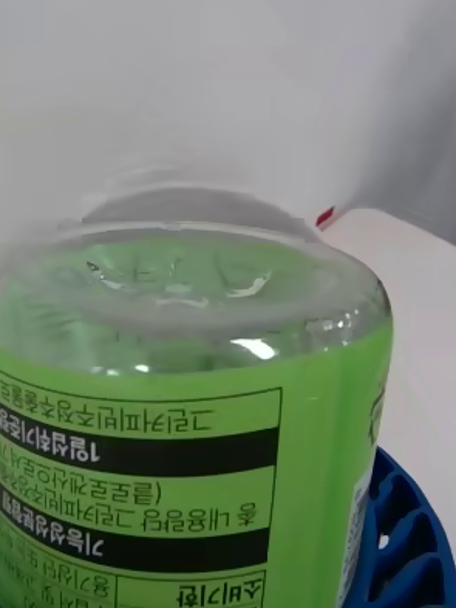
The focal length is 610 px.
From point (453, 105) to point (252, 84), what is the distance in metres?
0.514

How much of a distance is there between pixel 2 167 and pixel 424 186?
772 millimetres

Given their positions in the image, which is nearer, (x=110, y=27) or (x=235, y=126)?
(x=110, y=27)

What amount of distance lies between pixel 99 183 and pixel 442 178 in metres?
0.748

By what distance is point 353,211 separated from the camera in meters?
0.848

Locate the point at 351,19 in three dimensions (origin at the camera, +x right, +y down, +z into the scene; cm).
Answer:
(12.6, -28.8, 60.1)

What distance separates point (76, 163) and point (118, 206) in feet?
0.204

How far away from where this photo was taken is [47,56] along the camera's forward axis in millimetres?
355

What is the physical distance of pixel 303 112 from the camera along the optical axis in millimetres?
619

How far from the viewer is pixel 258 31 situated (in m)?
0.501

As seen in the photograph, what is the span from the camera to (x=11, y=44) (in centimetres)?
33.2

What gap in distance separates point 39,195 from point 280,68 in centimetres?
27.2

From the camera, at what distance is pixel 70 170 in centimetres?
41.8

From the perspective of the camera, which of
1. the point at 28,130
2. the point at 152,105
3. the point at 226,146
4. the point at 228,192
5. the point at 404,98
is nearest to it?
the point at 28,130

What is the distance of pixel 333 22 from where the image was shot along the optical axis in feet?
1.897

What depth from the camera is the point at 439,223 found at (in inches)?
44.51

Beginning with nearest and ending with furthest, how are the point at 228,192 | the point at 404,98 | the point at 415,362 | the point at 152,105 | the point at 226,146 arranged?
the point at 152,105 < the point at 228,192 < the point at 226,146 < the point at 415,362 < the point at 404,98

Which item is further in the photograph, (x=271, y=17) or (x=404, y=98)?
(x=404, y=98)

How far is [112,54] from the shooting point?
39.3 cm

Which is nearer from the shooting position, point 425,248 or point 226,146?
point 226,146

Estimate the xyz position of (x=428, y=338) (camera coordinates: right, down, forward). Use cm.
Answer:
(22.8, 3.7, 72.1)

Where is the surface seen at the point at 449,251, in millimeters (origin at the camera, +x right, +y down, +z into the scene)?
(303, -74, 857)
